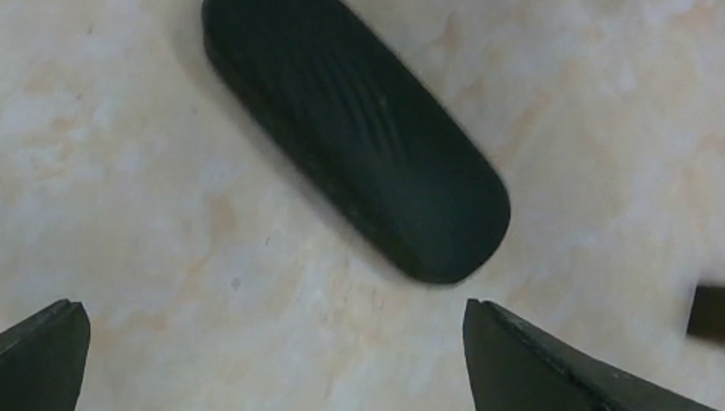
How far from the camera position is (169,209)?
27.4 cm

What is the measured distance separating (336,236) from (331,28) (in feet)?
0.295

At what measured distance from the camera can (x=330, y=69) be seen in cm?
27.1

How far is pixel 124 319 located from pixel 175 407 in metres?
0.043

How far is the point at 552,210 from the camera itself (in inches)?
13.40

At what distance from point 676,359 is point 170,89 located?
285 mm

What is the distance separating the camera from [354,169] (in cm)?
27.1

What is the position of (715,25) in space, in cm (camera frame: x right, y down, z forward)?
(18.7, -9.6, 38.6)

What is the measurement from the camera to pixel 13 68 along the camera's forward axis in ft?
0.841

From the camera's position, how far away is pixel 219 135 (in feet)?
0.934

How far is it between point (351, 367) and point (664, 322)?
0.170m

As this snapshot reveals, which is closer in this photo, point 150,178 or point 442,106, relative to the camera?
point 150,178

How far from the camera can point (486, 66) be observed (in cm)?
33.4

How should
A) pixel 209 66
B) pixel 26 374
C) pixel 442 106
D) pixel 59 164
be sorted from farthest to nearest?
pixel 442 106, pixel 209 66, pixel 59 164, pixel 26 374

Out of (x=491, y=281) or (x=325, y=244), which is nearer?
(x=325, y=244)

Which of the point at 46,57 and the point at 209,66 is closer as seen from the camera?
the point at 46,57

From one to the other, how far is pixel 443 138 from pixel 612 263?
4.91 inches

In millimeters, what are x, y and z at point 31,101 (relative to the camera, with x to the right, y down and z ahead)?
(-136, -43, 258)

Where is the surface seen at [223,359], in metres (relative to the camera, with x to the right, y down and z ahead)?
(-0.060, 0.066, 0.277)

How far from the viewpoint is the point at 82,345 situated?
5.41 inches

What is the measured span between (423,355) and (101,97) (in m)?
0.183

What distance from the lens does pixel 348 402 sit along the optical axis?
11.60 inches

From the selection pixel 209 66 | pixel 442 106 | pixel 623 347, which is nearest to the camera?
pixel 209 66
